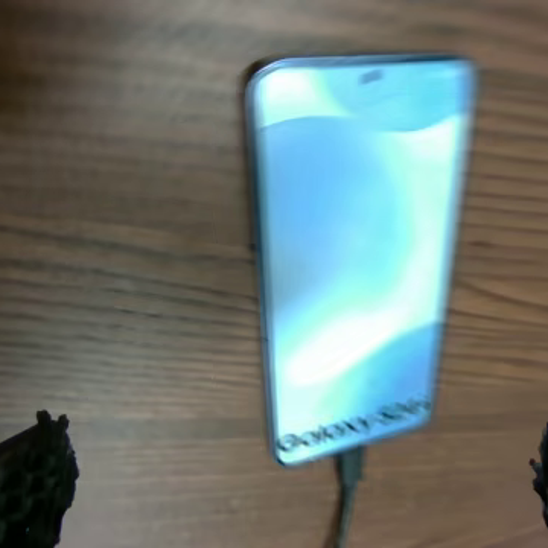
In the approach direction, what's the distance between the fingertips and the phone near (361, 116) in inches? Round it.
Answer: 4 inches
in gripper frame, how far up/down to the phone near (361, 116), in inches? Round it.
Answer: 2 inches up
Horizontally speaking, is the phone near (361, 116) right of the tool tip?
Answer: yes
